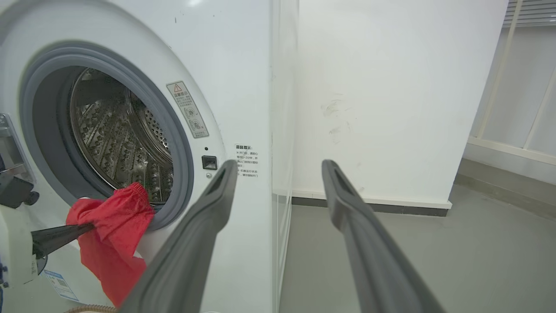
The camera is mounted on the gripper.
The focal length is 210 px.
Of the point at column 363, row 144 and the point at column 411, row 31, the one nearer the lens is the point at column 411, row 31.
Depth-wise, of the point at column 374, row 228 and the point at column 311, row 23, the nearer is the point at column 374, row 228.
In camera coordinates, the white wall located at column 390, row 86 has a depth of 78.6 centimeters.
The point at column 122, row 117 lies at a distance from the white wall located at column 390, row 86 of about 95.1 centimeters.
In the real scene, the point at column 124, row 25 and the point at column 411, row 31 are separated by 83.0 centimeters, point to point.
